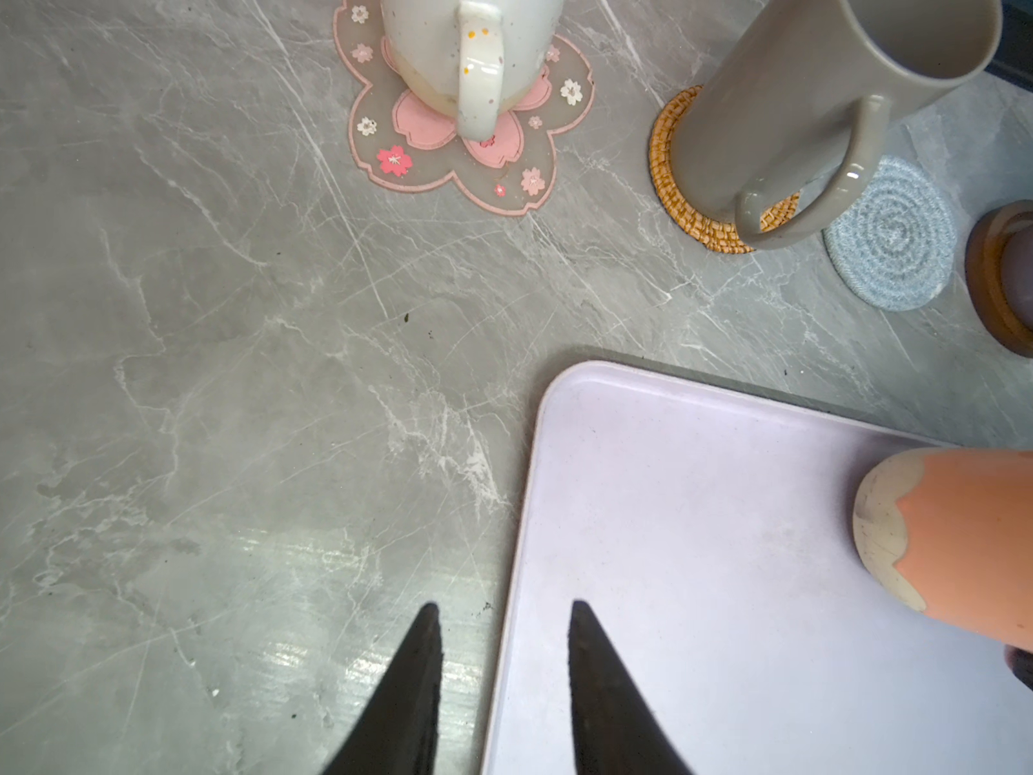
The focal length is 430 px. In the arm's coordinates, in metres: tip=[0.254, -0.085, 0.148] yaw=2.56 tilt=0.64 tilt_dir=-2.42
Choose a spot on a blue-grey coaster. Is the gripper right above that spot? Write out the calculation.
Blue-grey coaster: at (889, 240)
Going straight down, the gripper lands at: (448, 526)
Offset right in the image ≈ 0.296 m
Offset up in the image ≈ 0.169 m
Image right, in the arm's axes = (cos(yaw), sin(yaw)) = (cos(2.56), sin(2.56)) = (-0.836, 0.549)
Image up, in the arm's axes = (-sin(yaw), cos(yaw)) = (-0.549, -0.836)
Move = offset right · image right + offset up · image up = 0.296 · (-0.836, 0.549) + 0.169 · (-0.549, -0.836) = (-0.340, 0.021) m
New position = tip + move = (0.254, -0.085) + (-0.340, 0.021) = (-0.086, -0.064) m
Distance to move = √((-0.340)² + 0.021²) = 0.341 m
Lined up (within 0.02 m)? 0.341 ≥ 0.02, so no
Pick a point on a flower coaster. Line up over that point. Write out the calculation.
Flower coaster: at (407, 146)
Going straight down, the gripper lands at: (448, 526)
Offset right in the image ≈ -0.027 m
Offset up in the image ≈ 0.196 m
Image right, in the arm's axes = (cos(yaw), sin(yaw)) = (cos(2.56), sin(2.56)) = (-0.836, 0.549)
Image up, in the arm's axes = (-sin(yaw), cos(yaw)) = (-0.549, -0.836)
Move = offset right · image right + offset up · image up = -0.027 · (-0.836, 0.549) + 0.196 · (-0.549, -0.836) = (-0.085, -0.179) m
New position = tip + move = (0.254, -0.085) + (-0.085, -0.179) = (0.169, -0.264) m
Distance to move = √((-0.085)² + (-0.179)²) = 0.198 m
Already lined up (within 0.02 m)? 0.198 ≥ 0.02, so no
